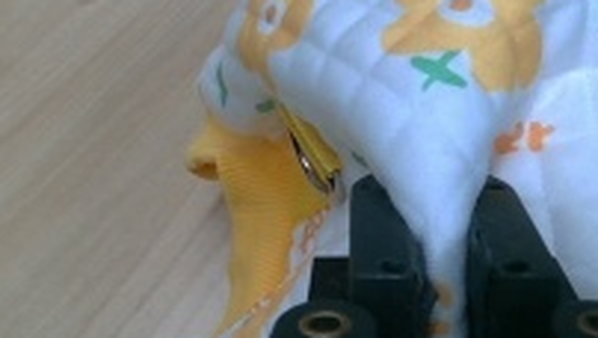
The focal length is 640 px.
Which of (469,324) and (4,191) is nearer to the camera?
(469,324)

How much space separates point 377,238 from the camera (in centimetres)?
8.5

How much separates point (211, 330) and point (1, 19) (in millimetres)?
168

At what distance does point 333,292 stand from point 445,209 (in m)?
0.019

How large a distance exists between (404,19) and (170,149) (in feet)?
0.599

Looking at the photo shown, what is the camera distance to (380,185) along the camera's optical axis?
98 mm

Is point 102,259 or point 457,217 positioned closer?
point 457,217

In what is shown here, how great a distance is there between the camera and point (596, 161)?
4.00 inches

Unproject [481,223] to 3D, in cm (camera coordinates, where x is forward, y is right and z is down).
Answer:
(8.7, 2.5, 0.8)

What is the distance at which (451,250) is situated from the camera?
8.6 cm

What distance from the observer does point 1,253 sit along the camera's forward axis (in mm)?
257

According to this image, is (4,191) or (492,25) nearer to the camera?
(492,25)

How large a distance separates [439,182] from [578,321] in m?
0.027

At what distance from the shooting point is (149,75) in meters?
0.280

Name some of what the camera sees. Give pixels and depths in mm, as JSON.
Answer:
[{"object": "flowery cloth", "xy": [475, 111], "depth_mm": 92}]

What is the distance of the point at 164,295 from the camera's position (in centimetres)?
24.7

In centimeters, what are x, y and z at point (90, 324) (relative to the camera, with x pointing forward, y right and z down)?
(24.4, -7.7, 5.8)

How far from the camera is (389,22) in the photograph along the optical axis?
100mm
